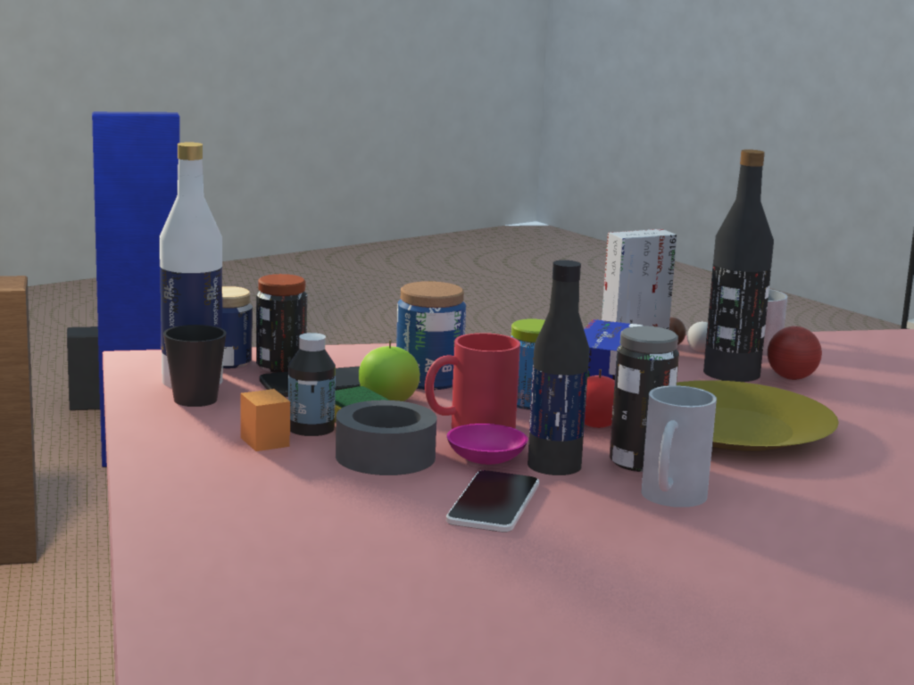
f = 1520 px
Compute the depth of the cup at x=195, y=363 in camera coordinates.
Looks like 1.81 m.
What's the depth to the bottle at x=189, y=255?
About 1.84 m.
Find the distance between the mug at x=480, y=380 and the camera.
I'd estimate 1.74 m.
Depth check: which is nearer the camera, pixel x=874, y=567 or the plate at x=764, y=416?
Pixel x=874, y=567 is closer to the camera.
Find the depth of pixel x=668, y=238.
2.05 m, roughly.
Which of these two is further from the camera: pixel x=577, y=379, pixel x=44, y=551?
Pixel x=44, y=551 is deeper.
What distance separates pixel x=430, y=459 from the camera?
Estimated at 1.67 m.
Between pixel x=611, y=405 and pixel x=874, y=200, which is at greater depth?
Pixel x=874, y=200, it's more distant.
